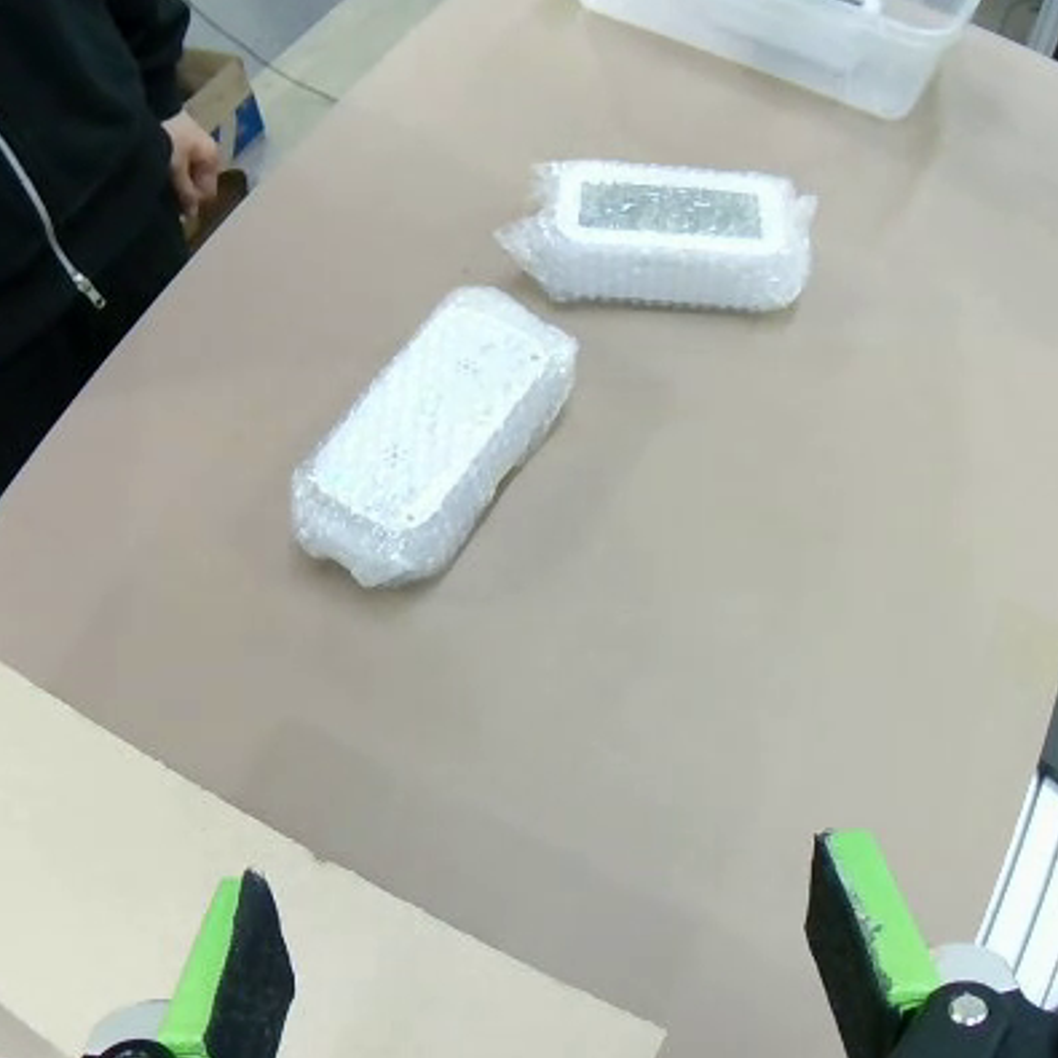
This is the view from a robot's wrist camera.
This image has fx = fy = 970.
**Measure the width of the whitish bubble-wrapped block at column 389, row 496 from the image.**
84 millimeters

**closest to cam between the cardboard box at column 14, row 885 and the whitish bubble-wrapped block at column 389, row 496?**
the cardboard box

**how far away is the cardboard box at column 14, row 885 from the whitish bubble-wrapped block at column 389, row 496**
250 millimeters

